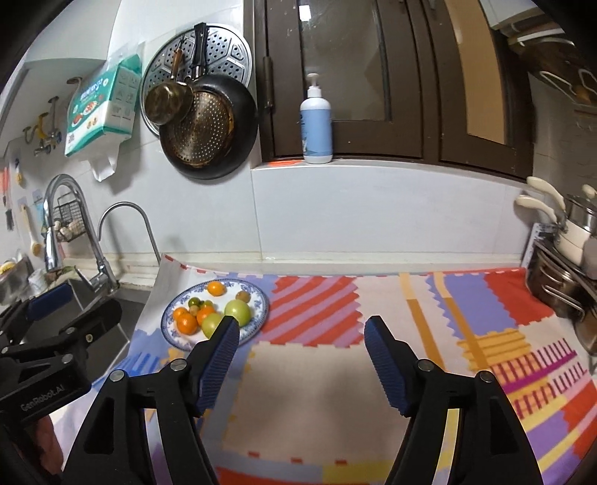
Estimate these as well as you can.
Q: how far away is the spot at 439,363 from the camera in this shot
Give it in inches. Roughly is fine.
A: 11 in
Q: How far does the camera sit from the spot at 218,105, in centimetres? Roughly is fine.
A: 33 cm
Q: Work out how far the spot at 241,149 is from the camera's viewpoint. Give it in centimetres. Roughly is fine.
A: 39 cm
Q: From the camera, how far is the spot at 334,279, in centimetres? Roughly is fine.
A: 49 cm
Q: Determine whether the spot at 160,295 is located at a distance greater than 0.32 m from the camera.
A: Yes
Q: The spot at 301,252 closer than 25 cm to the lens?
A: No
